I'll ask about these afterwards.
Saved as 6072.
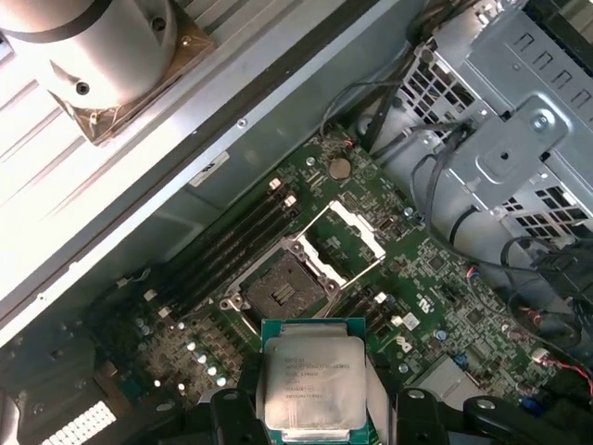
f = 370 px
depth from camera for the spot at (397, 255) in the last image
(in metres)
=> 0.334 m
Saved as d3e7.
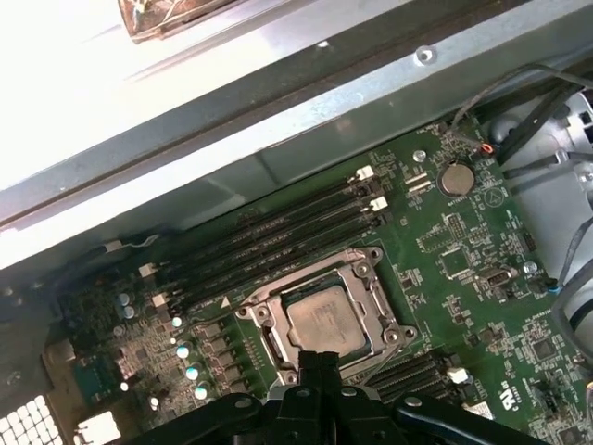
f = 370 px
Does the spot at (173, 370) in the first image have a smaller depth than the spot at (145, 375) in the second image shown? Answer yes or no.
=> No
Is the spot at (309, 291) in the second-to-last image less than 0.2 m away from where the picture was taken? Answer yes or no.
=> No
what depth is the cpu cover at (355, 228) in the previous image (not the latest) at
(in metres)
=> 0.337 m
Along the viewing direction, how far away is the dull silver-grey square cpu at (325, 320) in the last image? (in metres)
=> 0.231 m
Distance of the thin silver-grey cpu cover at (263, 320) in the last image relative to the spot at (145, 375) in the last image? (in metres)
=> 0.089 m
